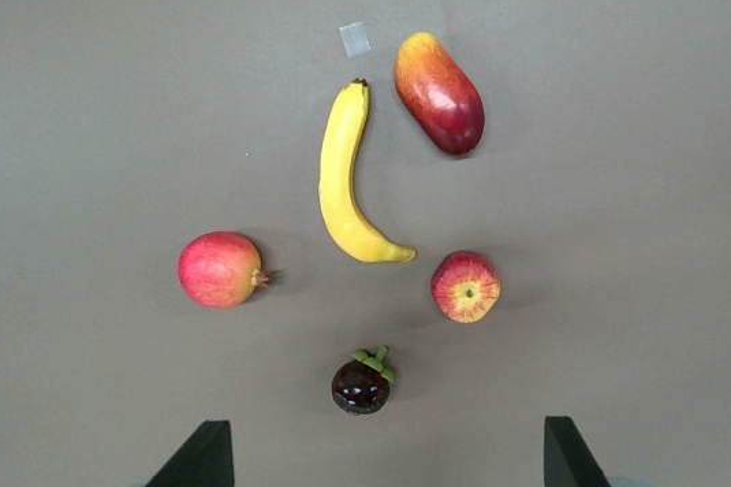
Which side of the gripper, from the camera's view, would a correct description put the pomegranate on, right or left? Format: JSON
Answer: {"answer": "left"}
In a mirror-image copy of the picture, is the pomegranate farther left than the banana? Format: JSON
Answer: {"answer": "no"}
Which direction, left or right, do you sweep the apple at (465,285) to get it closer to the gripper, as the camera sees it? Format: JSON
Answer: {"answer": "left"}
